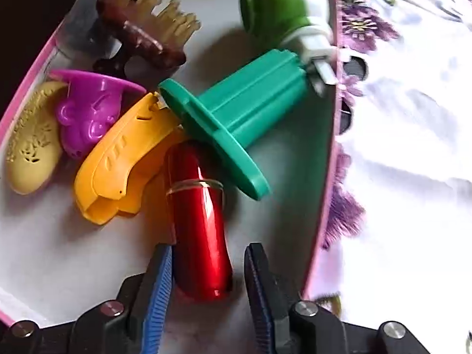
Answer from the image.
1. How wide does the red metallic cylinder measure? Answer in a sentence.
To fit around the red metallic cylinder, the fingers should spread 0.8 in.
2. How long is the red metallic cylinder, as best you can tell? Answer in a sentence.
Measured end to end, the red metallic cylinder is approximately 2.7 in.
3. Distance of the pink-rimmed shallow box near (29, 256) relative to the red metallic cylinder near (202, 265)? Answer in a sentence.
Between the red metallic cylinder near (202, 265) and the pink-rimmed shallow box near (29, 256), the distance is 4.5 in.
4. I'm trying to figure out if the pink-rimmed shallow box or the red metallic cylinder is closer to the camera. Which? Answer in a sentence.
For the pink-rimmed shallow box versus the red metallic cylinder, closer to the camera is the red metallic cylinder.
